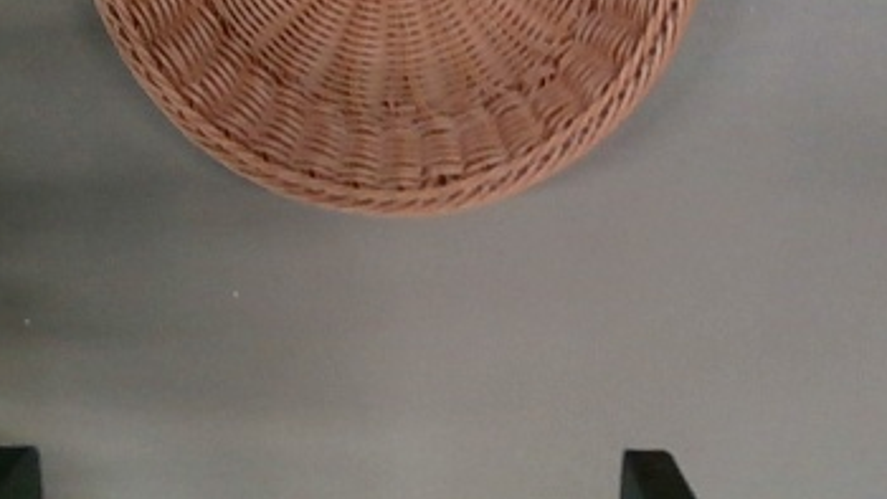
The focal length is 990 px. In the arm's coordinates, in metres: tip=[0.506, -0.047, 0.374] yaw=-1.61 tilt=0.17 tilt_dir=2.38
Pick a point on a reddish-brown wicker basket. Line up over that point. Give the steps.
Reddish-brown wicker basket: at (206, 34)
Where the gripper would land: (464, 46)
Error right in the image ~ -0.134 m
Error up in the image ~ 0.007 m
Image right, in the arm's axes = (cos(yaw), sin(yaw)) = (cos(-1.61), sin(-1.61)) = (-0.039, -0.999)
Image up, in the arm's axes = (-sin(yaw), cos(yaw)) = (0.999, -0.039)
Move = error right * image right + error up * image up = -0.134 * (-0.039, -0.999) + 0.007 * (0.999, -0.039) = (0.012, 0.134) m
New position = tip + move = (0.506, -0.047) + (0.012, 0.134) = (0.518, 0.087) m
Distance to move = sqrt(0.012**2 + 0.134**2) = 0.135 m
Lined up before moving (within 0.02 m)? 0.135 >= 0.02, so no
